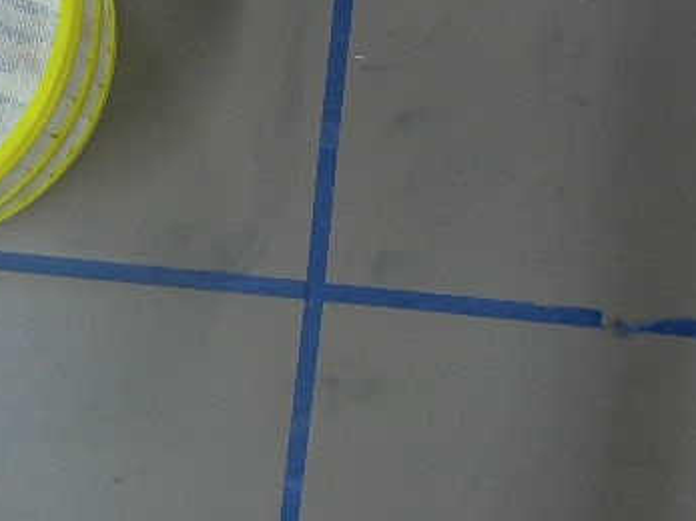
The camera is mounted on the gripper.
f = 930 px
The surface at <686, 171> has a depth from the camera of 503 millimeters.
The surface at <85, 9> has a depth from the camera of 363 millimeters.
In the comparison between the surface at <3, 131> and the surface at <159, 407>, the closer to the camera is the surface at <3, 131>.
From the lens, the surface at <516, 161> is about 493 millimeters away.
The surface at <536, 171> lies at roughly 495 millimeters from the camera.
